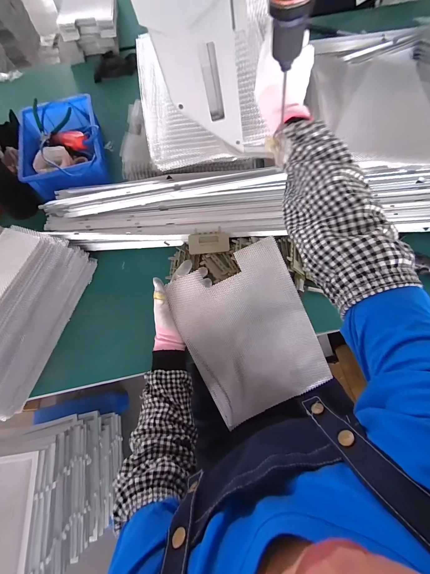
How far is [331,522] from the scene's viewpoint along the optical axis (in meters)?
0.177

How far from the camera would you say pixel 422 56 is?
688 millimetres

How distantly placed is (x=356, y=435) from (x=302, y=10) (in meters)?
0.359

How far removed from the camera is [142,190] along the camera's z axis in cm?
56.0

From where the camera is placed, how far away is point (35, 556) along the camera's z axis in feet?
1.399

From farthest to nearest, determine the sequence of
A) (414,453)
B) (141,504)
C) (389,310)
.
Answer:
(141,504) > (389,310) > (414,453)

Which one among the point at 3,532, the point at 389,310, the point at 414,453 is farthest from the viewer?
the point at 3,532

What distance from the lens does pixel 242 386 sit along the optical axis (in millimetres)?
490

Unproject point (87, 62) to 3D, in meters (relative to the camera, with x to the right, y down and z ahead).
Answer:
(-0.458, -0.806, 0.893)

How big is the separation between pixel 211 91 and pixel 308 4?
9.4 cm

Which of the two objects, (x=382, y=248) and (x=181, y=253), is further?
(x=181, y=253)

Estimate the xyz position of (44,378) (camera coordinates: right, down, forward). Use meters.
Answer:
(-0.343, 0.183, 0.501)

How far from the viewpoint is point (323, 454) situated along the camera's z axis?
250 mm

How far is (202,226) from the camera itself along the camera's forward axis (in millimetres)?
537

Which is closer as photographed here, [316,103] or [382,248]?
[382,248]

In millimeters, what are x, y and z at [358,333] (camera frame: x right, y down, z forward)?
(154, 50, 267)

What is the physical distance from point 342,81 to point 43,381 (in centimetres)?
89.7

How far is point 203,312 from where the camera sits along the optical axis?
1.618ft

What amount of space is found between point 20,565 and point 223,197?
76.7 cm

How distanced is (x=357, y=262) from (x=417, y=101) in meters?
0.490

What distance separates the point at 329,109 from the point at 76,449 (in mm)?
946

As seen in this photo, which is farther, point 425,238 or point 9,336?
point 425,238

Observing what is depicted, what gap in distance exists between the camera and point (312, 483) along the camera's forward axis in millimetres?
226
